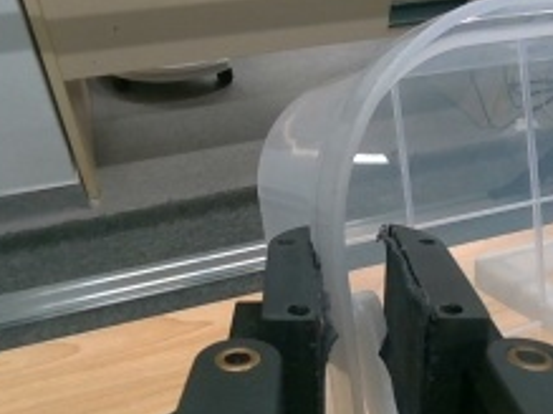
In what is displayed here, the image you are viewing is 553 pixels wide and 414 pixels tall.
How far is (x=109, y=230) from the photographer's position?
1340 mm

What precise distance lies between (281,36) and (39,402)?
112.9 cm

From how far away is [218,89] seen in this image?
1844mm

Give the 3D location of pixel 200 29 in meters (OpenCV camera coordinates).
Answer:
(-0.167, -0.393, 1.248)

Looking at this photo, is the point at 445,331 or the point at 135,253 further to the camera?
the point at 135,253

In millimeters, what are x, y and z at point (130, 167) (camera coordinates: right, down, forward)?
(-398, -105, 1520)

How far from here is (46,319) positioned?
1146 millimetres

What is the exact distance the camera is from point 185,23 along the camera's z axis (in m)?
1.23

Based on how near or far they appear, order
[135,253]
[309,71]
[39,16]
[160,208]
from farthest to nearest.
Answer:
[309,71] > [160,208] > [135,253] > [39,16]

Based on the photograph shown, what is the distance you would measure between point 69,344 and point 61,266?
97.1cm

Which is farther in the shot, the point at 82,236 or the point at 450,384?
the point at 82,236

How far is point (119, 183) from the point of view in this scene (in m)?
1.47

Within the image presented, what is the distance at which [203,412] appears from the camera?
62 mm

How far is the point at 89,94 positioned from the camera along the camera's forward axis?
1.82 m

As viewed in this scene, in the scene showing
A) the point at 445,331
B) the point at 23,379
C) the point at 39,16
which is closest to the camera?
the point at 445,331

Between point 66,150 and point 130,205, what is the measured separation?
0.20 meters

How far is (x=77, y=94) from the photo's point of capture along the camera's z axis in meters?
1.45

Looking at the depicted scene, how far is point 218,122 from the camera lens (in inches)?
66.63

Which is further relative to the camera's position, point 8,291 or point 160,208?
point 160,208

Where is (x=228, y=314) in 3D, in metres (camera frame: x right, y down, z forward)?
(-0.032, 0.073, 0.369)

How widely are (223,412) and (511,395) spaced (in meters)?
0.03

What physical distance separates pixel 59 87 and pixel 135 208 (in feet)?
1.10

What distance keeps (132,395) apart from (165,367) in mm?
26
